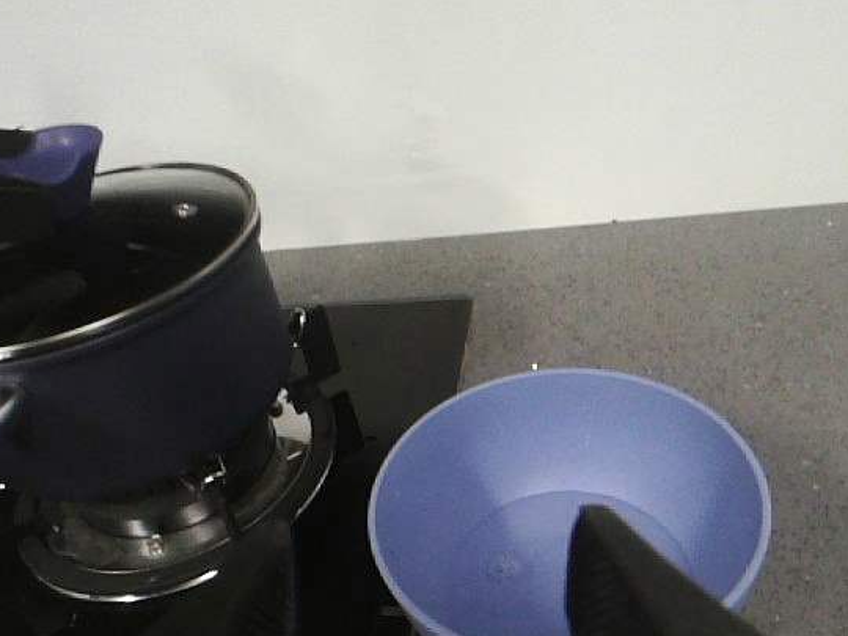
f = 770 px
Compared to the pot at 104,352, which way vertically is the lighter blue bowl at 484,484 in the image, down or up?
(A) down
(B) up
(A) down
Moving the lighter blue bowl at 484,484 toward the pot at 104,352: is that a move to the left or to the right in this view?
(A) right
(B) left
(B) left
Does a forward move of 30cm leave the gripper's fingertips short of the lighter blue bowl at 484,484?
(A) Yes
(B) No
(B) No
